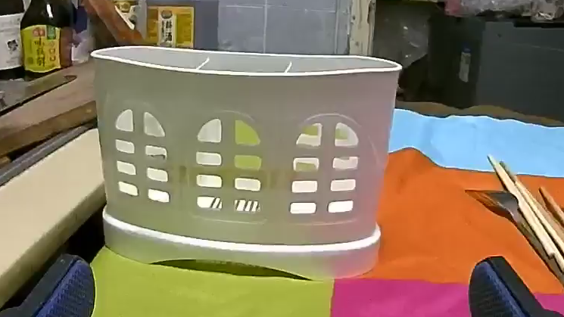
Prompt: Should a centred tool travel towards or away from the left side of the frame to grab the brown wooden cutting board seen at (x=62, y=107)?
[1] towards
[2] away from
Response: 1

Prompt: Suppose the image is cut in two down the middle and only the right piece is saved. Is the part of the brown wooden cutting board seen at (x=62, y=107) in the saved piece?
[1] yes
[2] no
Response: 2

